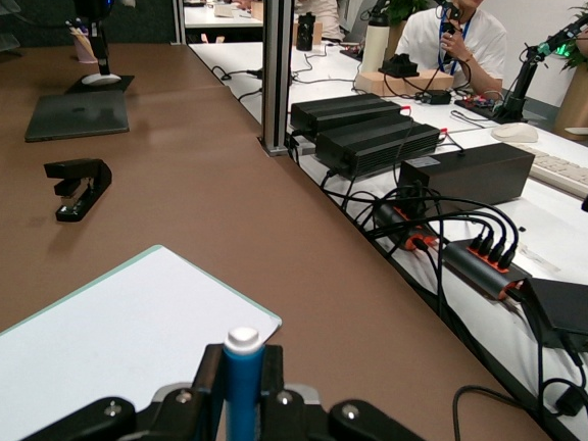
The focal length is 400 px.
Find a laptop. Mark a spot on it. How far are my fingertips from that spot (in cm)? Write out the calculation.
Where the fingertips would meet: pixel (245, 371), depth: about 16.4 cm
Laptop: pixel (68, 115), depth: about 94.2 cm
Ahead = object depth - fingertip depth = 94.2 - 16.4 = 77.8 cm
Right of the fingertips: about -47.6 cm
Down from the fingertips: about -32.8 cm
Total distance = sqrt(ahead^2 + right^2 + down^2) = sqrt(77.8^2 + (-47.6)^2 + (-32.8)^2) = 96.9 cm
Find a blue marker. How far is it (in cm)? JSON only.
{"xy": [243, 345], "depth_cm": 14.9}
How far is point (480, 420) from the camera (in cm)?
35.4
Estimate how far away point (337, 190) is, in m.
0.702
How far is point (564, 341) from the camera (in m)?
0.419
